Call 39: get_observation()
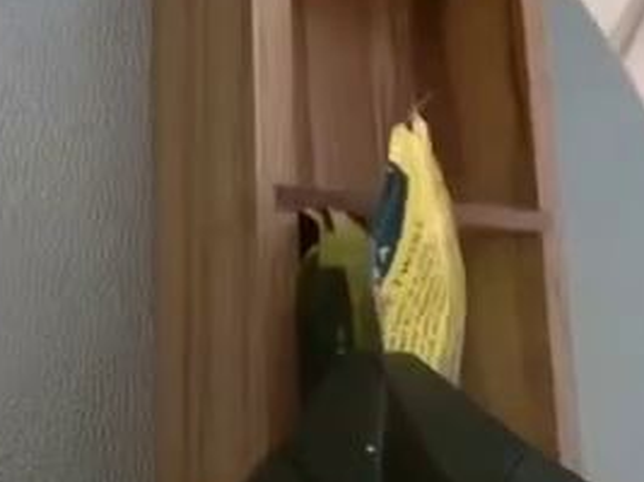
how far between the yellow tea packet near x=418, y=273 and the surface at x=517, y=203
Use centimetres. 5.9 cm
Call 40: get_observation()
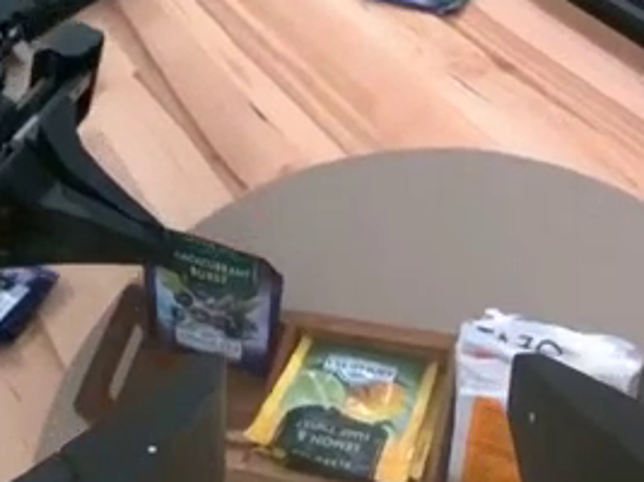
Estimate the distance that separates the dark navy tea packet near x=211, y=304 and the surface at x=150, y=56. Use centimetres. 28.9 cm
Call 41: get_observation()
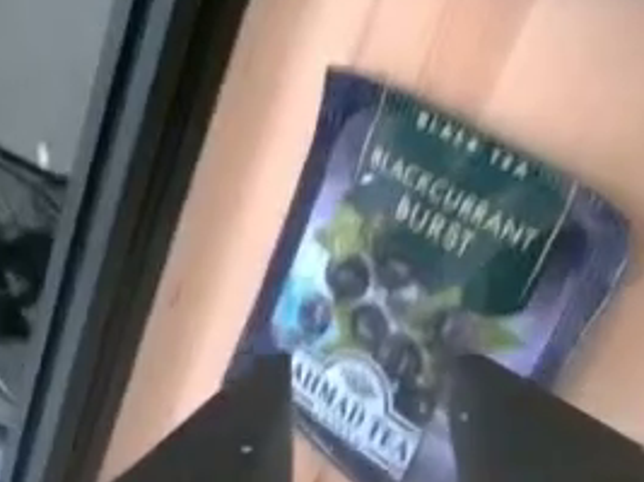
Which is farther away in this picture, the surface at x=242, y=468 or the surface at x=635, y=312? the surface at x=635, y=312
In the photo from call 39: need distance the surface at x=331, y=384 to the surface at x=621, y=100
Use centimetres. 21.9 cm
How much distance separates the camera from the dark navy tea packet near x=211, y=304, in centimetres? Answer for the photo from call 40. 34.6 cm
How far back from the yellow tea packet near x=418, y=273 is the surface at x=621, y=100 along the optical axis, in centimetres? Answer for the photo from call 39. 14.8 cm
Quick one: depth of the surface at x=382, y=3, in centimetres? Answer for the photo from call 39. 20.6 cm
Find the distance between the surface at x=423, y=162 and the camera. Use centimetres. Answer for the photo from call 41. 14.2 cm
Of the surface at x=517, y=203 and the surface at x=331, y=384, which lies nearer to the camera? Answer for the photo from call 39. the surface at x=331, y=384
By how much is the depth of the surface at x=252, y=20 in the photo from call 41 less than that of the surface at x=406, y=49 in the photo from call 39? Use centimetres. 4.0 cm
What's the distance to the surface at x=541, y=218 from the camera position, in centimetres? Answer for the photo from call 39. 16.9 cm
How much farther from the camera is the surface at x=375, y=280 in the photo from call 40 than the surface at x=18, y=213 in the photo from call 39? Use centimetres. 26.7 cm
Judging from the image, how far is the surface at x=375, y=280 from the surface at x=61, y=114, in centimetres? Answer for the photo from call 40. 18.4 cm
